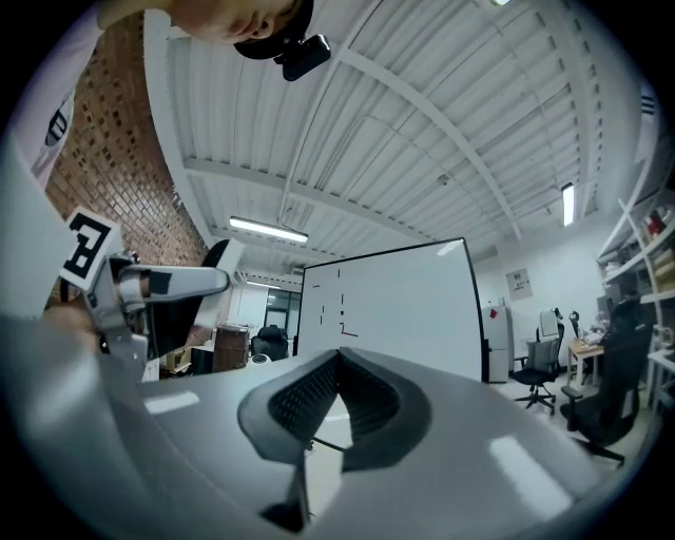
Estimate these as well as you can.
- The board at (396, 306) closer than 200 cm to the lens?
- Yes.
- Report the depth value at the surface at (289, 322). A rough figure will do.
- 407 cm.
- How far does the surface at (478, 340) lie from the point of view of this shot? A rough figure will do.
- 59 cm.
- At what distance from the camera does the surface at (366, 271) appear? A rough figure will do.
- 104 cm.
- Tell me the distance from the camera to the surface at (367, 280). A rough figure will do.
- 101 cm.
